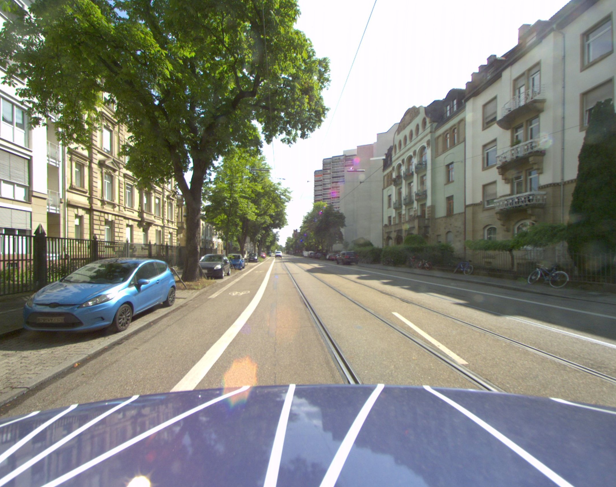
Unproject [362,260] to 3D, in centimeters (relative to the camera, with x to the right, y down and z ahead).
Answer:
(753, 253, 3749)

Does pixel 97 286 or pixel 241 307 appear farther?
pixel 241 307

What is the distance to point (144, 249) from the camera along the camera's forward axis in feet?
50.4

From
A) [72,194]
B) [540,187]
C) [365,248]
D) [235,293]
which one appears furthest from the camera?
[365,248]

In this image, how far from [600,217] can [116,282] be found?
55.8ft

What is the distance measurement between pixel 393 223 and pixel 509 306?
33.2 meters

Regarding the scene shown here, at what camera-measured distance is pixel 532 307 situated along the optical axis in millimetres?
8268

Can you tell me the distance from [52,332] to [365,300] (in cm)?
785

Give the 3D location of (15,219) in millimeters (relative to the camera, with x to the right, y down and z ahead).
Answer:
(-15725, -1295, 13136)

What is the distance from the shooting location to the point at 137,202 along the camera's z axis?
2542cm

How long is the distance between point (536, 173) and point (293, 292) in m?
20.4

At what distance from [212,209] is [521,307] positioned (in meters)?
18.9

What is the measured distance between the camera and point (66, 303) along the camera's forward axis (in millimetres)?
4526

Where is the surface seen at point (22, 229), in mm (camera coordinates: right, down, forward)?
(-15715, -727, 13480)

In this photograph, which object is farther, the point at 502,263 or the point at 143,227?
the point at 143,227

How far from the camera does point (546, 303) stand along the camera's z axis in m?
9.15

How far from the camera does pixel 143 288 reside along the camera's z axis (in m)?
5.71

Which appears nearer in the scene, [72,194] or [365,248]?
[72,194]

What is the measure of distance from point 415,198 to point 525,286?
23374mm

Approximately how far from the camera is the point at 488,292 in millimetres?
11297

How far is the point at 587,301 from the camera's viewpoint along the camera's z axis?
31.0ft

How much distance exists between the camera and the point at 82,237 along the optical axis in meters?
17.9

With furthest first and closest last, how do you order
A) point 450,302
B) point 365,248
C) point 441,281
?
point 365,248, point 441,281, point 450,302
